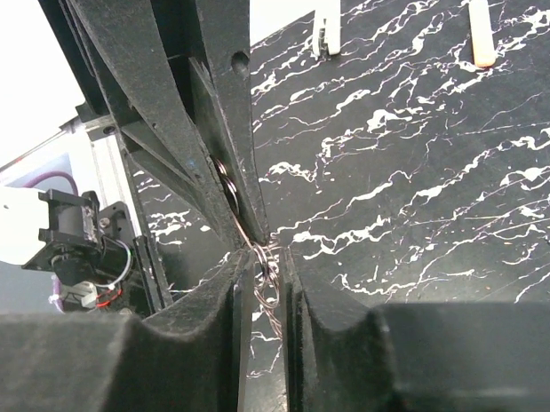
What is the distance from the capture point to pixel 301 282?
3.96 inches

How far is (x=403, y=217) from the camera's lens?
410 mm

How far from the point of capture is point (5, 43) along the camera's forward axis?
0.497 m

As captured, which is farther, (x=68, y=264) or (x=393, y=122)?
(x=393, y=122)

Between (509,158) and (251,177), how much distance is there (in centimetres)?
38.6

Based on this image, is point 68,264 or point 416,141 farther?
point 416,141

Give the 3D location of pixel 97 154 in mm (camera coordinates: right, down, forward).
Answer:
(-303, -89, 593)

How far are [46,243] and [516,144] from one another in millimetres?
527

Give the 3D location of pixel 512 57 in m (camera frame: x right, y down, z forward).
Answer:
(0.314, -0.197, 0.460)

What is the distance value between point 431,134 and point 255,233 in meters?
0.369

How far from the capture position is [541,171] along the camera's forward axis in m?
0.391

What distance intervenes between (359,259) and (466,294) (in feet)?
0.374

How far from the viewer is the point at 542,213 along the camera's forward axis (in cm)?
37.3

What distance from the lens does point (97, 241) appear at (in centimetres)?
38.7

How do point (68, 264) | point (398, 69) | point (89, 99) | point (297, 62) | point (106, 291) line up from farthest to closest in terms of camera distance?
point (297, 62), point (398, 69), point (106, 291), point (68, 264), point (89, 99)

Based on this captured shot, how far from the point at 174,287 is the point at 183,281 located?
0.044ft

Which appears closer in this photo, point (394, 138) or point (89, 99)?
point (89, 99)

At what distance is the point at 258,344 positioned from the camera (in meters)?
0.392

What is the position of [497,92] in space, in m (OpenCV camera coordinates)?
(0.284, -0.145, 0.445)

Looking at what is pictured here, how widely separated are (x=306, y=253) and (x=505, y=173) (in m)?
0.248

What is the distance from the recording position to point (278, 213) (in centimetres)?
45.4

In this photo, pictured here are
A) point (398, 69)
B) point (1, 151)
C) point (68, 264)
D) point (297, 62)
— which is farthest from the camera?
point (1, 151)

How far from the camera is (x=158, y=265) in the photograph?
468mm
